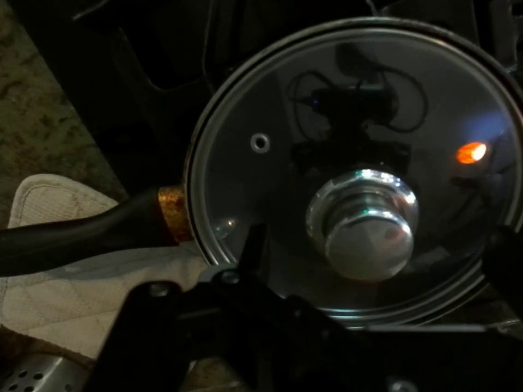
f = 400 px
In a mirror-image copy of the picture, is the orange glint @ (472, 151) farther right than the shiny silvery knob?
No
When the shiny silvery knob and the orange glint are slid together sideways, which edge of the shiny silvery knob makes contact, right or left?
Right
